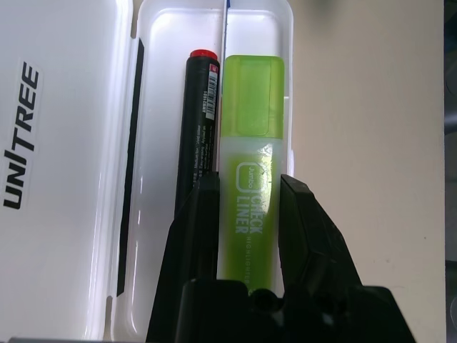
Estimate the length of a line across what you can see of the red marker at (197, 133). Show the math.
Physical span ≈ 1.8 cm
Opposite edges: (180, 132), (214, 135)
Span in pixels = √((214 − 180)² + (135 − 132)²) = 34 px
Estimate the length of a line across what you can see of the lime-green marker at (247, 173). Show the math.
Physical span ≈ 2.3 cm
Opposite edges: (219, 172), (279, 175)
Span in pixels = √((279 − 219)² + (175 − 172)²) = 60 px
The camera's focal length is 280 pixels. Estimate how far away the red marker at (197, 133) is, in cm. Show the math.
Depth = focal length × physical span / span in pixels = 280 × 1.8 / 34 = 14.8 cm
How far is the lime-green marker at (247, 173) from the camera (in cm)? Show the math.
Depth = focal length × physical span / span in pixels = 280 × 2.3 / 60 = 10.7 cm
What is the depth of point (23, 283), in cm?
10.4
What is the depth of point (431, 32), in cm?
16.2
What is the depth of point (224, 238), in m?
0.104
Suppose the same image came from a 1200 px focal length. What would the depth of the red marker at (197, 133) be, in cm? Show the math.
Depth = focal length × physical span / span in pixels = 1200 × 1.8 / 34 = 63.5 cm
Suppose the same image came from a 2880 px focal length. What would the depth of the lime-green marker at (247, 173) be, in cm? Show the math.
Depth = focal length × physical span / span in pixels = 2880 × 2.3 / 60 = 110.4 cm
